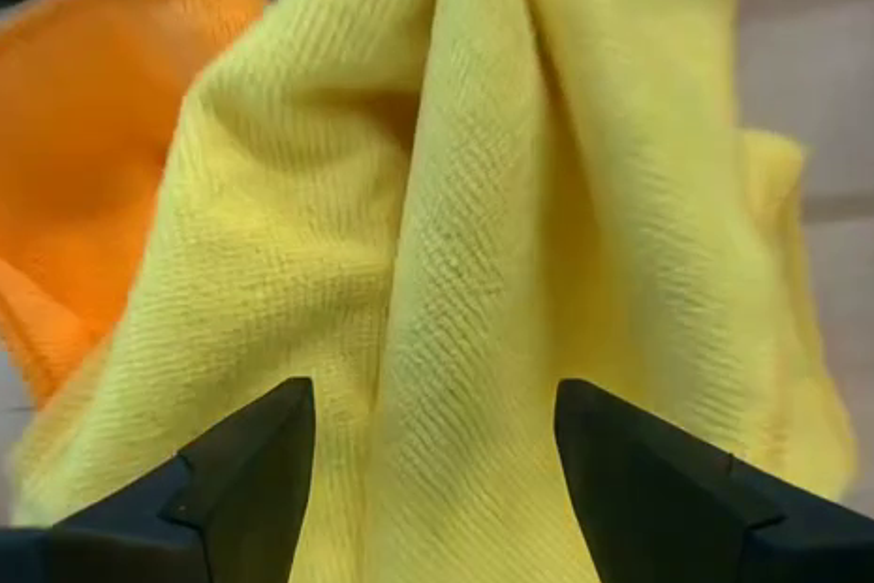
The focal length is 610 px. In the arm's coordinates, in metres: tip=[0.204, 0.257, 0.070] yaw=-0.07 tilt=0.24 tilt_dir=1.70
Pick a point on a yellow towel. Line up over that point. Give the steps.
Yellow towel: at (478, 215)
Spot straight below the gripper: (441, 390)
Error right in the image ≈ 0.008 m
Error up in the image ≈ 0.036 m
Image right, in the arm's axes = (cos(yaw), sin(yaw)) = (cos(-0.07), sin(-0.07)) = (0.998, -0.070)
Image up, in the arm's axes = (-sin(yaw), cos(yaw)) = (0.070, 0.998)
Move = error right × image right + error up × image up = 0.008 × (0.998, -0.070) + 0.036 × (0.070, 0.998) = (0.011, 0.035) m
New position = tip + move = (0.204, 0.257) + (0.011, 0.035) = (0.215, 0.292) m
Distance to move = √(0.011² + 0.035²) = 0.037 m
Lined up before the move (within 0.02 m)? 0.037 ≥ 0.02, so no
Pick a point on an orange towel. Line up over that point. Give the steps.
Orange towel: at (34, 130)
Spot straight below the gripper: (441, 390)
Error right in the image ≈ -0.092 m
Error up in the image ≈ 0.056 m
Image right, in the arm's axes = (cos(yaw), sin(yaw)) = (cos(-0.07), sin(-0.07)) = (0.998, -0.070)
Image up, in the arm's axes = (-sin(yaw), cos(yaw)) = (0.070, 0.998)
Move = error right × image right + error up × image up = -0.092 × (0.998, -0.070) + 0.056 × (0.070, 0.998) = (-0.088, 0.062) m
New position = tip + move = (0.204, 0.257) + (-0.088, 0.062) = (0.116, 0.319) m
Distance to move = √((-0.088)² + 0.062²) = 0.108 m
Lined up before the move (within 0.02 m)? 0.108 ≥ 0.02, so no
